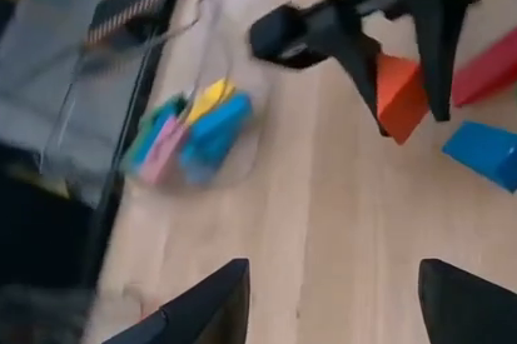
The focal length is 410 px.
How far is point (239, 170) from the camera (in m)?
0.438
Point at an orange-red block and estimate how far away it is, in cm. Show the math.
Location: (401, 101)
Edge pixels: (402, 58), (402, 143)
Span in the image = 143 − 58 = 85 px
Actual span ≈ 5.2 cm
Distance = focal length × actual span / span in the image = 410 × 5.2 / 85 = 25.1 cm
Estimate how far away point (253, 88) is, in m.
0.478
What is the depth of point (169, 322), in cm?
7.0
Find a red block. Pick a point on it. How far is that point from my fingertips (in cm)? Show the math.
Where the fingertips would meet: at (332, 284), depth ≈ 11.0 cm
Red block: at (487, 75), depth ≈ 29.6 cm
Ahead = object depth − fingertip depth = 29.6 − 11.0 = 18.6 cm
Right of the fingertips ≈ 13.1 cm
Down from the fingertips ≈ -12.0 cm
Distance = √(ahead² + right² + down²) = √(18.6² + 13.1² + (-12.0)²) = 25.7 cm
